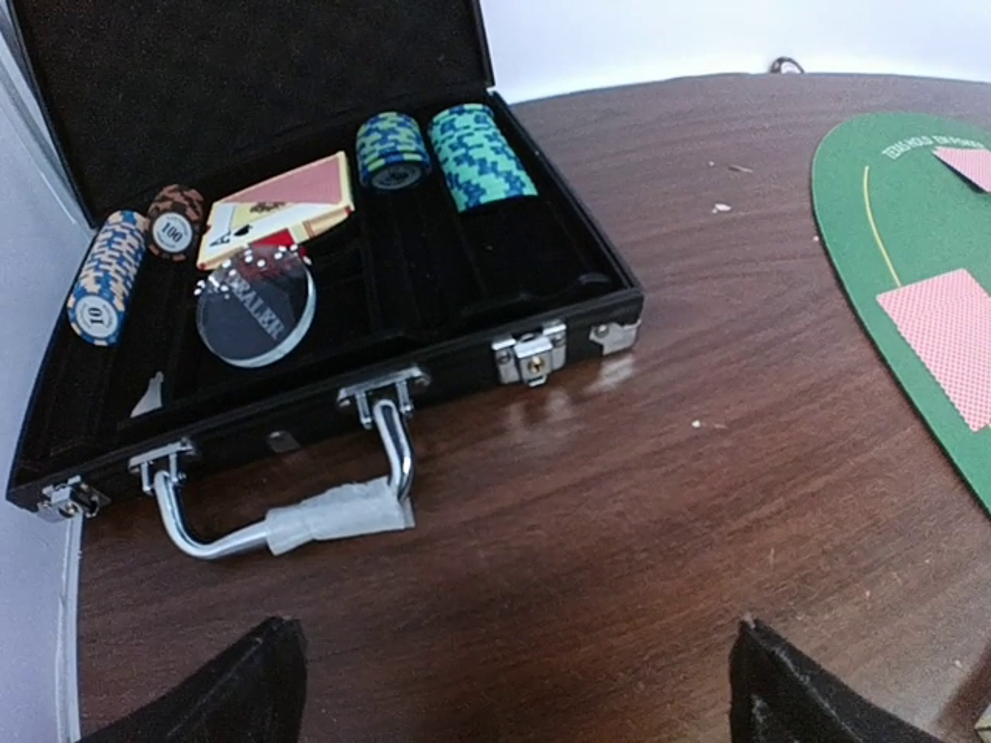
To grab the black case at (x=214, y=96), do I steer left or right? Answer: left
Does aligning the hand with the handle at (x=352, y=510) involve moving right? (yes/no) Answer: no
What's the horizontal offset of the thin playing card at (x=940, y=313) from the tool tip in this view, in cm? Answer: right: 21.7 cm
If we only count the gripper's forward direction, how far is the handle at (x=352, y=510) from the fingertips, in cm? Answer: 7.0 cm
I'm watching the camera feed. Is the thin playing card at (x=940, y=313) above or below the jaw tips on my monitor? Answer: above
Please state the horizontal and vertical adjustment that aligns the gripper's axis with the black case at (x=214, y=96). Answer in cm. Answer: left: 19.1 cm; up: 14.8 cm
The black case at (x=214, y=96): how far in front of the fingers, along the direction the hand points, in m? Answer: 0.247 m
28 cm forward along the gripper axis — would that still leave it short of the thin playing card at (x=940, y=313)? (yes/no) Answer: no
